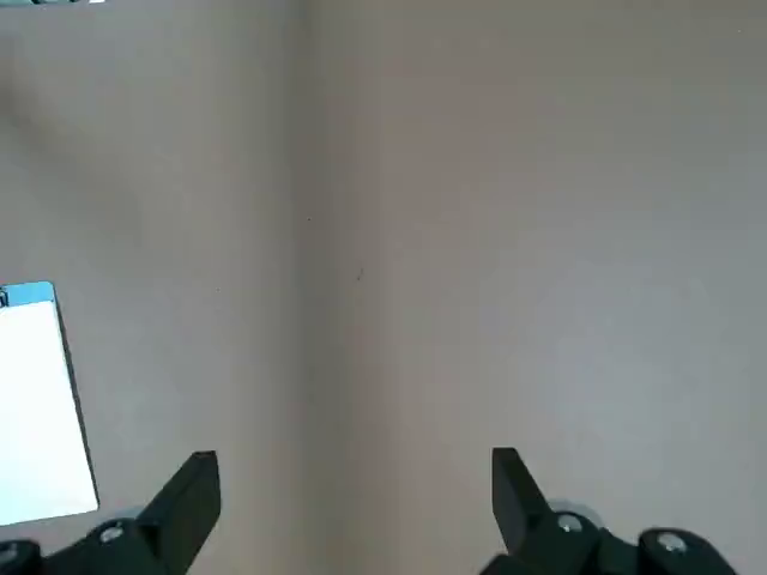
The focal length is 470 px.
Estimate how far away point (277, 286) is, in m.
0.625
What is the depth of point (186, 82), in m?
0.606
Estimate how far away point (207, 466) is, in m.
0.131
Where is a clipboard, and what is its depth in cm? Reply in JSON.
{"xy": [46, 476], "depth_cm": 64.5}
